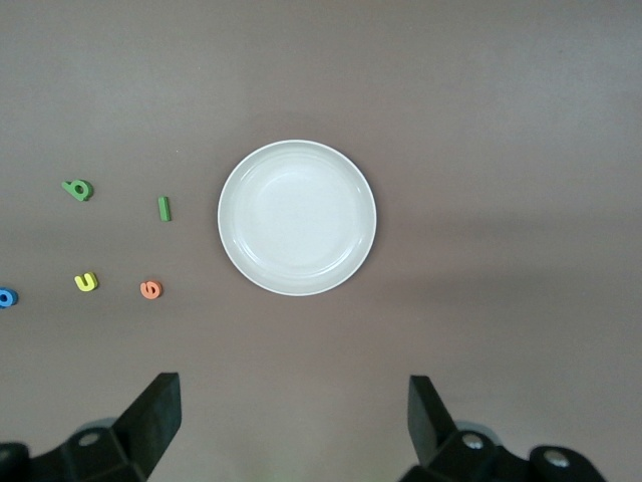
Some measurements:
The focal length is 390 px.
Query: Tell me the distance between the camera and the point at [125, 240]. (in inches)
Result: 20.5 in
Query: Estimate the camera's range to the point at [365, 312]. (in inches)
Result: 21.5 in
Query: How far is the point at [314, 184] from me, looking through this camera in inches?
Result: 19.5 in
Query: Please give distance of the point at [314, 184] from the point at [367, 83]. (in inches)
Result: 5.4 in
